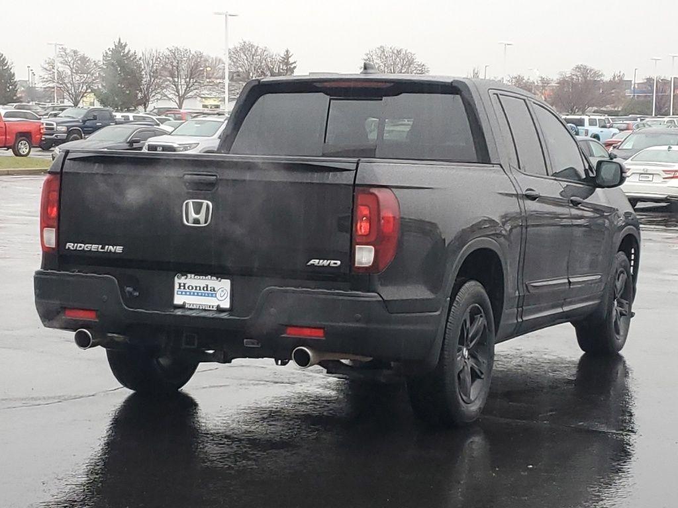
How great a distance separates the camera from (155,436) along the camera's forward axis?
19.5ft

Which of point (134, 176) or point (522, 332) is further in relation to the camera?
point (522, 332)

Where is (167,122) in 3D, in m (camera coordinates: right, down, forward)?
(-7.42, -5.68, 49.19)

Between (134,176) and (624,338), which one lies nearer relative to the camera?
(134,176)

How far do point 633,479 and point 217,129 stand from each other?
26487 mm

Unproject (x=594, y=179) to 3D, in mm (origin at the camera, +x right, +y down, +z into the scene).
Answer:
(1770, -515, 7879)

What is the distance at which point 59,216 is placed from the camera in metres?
5.86

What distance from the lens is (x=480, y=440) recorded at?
601cm

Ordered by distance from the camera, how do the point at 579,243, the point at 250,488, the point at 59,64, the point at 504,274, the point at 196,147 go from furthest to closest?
1. the point at 59,64
2. the point at 196,147
3. the point at 579,243
4. the point at 504,274
5. the point at 250,488

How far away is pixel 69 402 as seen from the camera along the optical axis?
664 cm

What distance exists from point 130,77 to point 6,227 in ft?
82.5

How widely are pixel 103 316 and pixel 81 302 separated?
14cm

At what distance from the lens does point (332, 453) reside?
5.66 m

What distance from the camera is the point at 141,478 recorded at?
5168 mm

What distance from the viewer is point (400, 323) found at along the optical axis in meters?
5.45

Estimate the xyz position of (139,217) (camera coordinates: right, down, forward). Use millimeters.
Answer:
(-994, -180, 5672)

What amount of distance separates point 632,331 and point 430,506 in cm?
527

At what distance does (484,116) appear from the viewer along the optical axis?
21.9 ft

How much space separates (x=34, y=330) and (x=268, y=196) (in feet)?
13.6

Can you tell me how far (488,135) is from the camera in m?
6.64

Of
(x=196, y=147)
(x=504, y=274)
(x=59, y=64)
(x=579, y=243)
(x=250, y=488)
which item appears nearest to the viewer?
(x=250, y=488)

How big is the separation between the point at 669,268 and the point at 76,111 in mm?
40377
